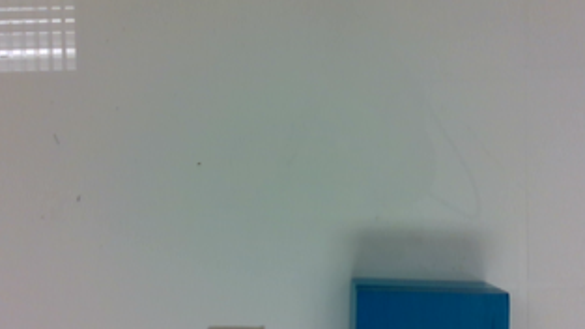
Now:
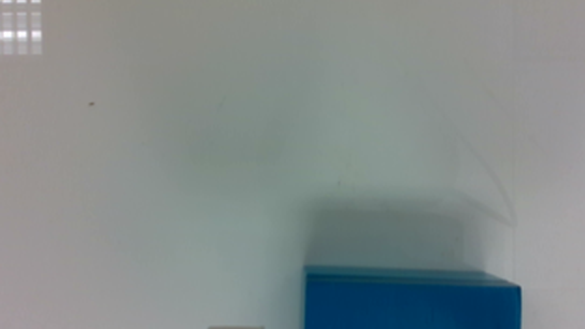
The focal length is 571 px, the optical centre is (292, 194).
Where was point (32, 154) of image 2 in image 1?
[158, 200]
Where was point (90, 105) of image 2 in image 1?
[198, 164]
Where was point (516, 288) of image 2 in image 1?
[506, 294]
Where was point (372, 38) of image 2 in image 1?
[400, 112]
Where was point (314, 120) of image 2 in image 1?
[358, 172]
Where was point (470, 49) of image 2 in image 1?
[471, 118]
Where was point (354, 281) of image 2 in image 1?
[390, 289]
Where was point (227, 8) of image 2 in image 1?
[294, 93]
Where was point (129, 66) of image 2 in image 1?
[226, 136]
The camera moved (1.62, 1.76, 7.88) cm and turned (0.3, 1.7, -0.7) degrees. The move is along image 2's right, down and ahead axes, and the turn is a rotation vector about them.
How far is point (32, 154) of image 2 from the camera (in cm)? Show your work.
In image 1: (158, 200)
Lens distortion: small
Corrected for the turn = (158, 200) rotated by (-0.3, -1.7, 0.7) degrees = (140, 201)
Disparity in x = 140 - 32 = 108 px
Pixels from centre = 140 - 292 = -152 px
Depth = (focal length * move right - pixels from centre * move ahead) / disparity = (571 * 1.62 - (-152) * 7.88) / 108 = (925.02 - (-1197.76)) / 108 = 2122.78 / 108 = 19.7 cm
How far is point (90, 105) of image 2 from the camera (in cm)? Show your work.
In image 1: (198, 164)
Lens distortion: small
Corrected for the turn = (198, 164) rotated by (-0.3, -1.7, 0.7) degrees = (181, 166)
Disparity in x = 181 - 90 = 91 px
Pixels from centre = 181 - 292 = -111 px
Depth = (focal length * move right - pixels from centre * move ahead) / disparity = (571 * 1.62 - (-111) * 7.88) / 91 = (925.02 - (-874.68)) / 91 = 1799.7 / 91 = 19.8 cm
